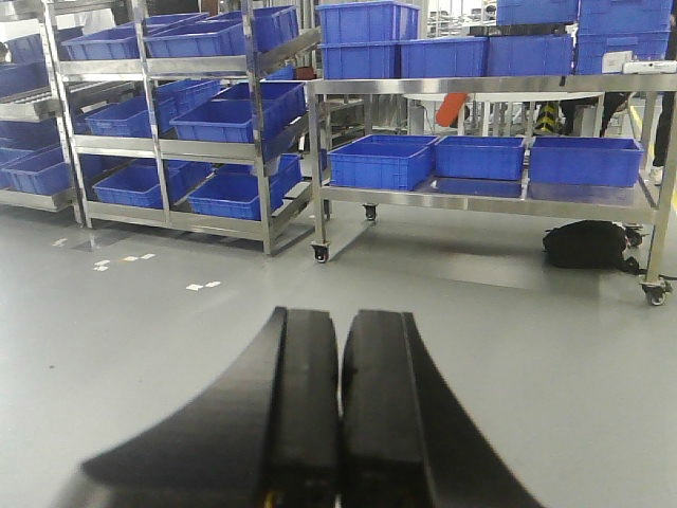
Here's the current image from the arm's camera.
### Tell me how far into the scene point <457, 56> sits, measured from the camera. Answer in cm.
approximately 209 centimeters

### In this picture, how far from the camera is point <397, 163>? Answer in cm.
approximately 229 centimeters

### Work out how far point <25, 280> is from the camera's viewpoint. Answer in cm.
approximately 240 centimeters

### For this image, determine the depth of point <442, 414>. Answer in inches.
approximately 3 inches

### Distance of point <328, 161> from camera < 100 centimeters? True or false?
false

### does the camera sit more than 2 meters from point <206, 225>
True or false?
true

